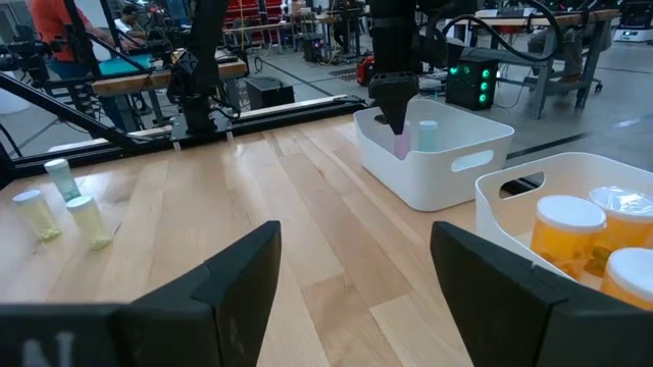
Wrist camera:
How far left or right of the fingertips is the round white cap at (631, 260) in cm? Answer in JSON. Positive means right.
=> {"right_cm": 19}
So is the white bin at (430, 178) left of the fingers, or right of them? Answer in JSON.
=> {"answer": "right"}
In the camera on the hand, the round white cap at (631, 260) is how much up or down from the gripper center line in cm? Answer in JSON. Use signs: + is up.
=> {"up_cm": -7}
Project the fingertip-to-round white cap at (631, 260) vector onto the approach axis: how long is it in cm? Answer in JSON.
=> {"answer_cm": 9}
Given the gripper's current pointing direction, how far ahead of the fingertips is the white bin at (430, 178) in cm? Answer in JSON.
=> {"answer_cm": 25}
